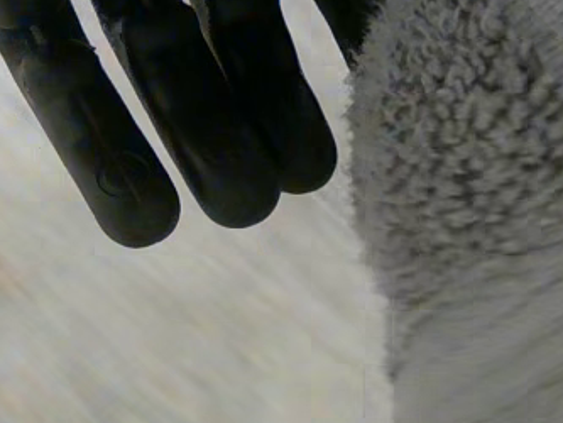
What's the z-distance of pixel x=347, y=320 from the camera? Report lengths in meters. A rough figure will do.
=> It's about 0.60 meters away.
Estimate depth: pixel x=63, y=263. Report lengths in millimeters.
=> It's 573 millimeters away.
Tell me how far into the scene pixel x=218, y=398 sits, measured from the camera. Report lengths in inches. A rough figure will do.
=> Estimated at 23 inches.
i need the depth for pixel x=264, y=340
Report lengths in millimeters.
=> 587 millimeters.
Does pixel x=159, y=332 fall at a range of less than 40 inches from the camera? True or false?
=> True
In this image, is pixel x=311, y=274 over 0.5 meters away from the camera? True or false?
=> True
